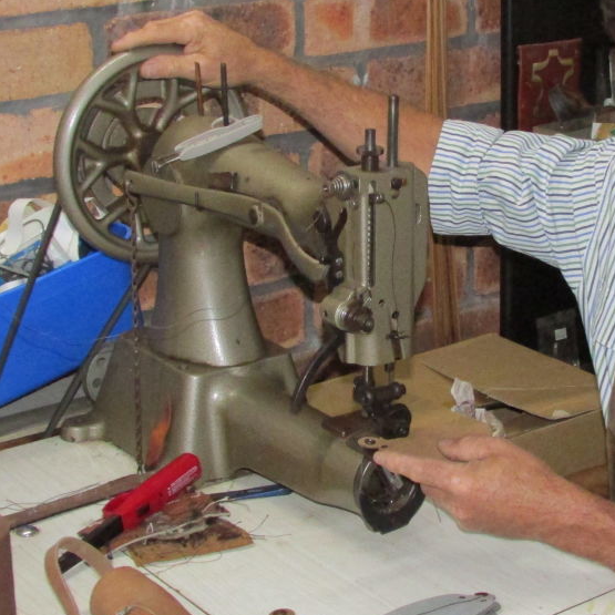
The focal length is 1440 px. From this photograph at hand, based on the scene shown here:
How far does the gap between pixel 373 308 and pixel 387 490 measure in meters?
0.22

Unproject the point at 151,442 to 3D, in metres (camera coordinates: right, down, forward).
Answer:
(-0.19, 0.16, 1.78)

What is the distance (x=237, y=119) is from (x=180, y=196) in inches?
5.7

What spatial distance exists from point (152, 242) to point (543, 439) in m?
0.57

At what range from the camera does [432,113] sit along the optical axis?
2.27 metres

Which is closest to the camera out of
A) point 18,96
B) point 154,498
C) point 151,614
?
point 151,614

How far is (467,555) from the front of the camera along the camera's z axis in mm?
1567

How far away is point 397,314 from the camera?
154 cm

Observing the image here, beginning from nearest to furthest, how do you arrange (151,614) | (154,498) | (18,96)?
(151,614) → (154,498) → (18,96)

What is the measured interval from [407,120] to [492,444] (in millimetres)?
634

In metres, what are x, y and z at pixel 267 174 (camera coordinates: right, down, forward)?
(-0.05, -0.15, 1.63)

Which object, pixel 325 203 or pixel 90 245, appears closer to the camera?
pixel 325 203

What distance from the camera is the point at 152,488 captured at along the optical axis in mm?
1643

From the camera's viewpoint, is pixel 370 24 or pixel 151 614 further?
pixel 370 24

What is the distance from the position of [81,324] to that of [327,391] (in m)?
0.35

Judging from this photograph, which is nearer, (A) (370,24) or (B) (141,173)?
(B) (141,173)

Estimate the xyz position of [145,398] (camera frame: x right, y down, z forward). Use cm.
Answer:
(-20, 11, 179)

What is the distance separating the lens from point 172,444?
5.74 ft

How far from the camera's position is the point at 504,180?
2.01 meters

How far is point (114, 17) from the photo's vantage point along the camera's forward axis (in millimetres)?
1974

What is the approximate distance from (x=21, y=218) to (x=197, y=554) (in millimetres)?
546

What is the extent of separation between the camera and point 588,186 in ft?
6.38

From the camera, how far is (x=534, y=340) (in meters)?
2.48
